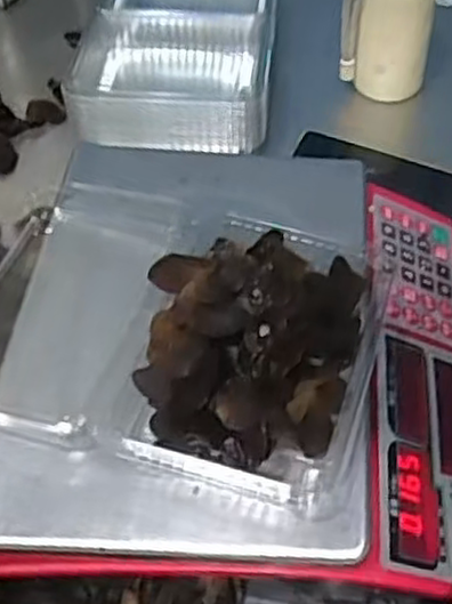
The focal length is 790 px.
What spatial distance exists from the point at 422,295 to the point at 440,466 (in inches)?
5.13

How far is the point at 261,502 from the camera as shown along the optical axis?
1.433 ft

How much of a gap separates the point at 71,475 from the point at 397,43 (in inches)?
18.84

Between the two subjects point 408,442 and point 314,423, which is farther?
point 408,442

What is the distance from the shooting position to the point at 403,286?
1.883 feet

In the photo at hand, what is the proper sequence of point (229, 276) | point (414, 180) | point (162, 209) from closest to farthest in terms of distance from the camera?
point (229, 276), point (162, 209), point (414, 180)

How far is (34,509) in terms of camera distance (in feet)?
1.477

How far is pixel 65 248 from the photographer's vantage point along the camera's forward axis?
21.95 inches

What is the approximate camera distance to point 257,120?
2.251 feet

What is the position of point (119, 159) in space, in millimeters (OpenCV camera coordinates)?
(-81, -111, 615)

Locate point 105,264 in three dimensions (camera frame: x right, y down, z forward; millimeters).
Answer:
(-79, -27, 547)

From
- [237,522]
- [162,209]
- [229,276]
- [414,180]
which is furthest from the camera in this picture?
[414,180]

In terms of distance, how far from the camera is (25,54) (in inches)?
33.99

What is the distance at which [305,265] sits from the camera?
0.504 m

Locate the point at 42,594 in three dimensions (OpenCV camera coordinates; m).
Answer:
(-0.103, 0.166, 0.498)

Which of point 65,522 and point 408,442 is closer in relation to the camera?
point 65,522

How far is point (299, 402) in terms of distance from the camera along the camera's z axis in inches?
17.43

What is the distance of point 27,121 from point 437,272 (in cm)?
42.1

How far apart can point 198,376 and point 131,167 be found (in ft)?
0.745

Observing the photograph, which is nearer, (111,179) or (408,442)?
(408,442)

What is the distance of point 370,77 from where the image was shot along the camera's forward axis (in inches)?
29.48

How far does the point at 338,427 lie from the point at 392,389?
0.073m

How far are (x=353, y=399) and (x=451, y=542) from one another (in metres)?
0.110
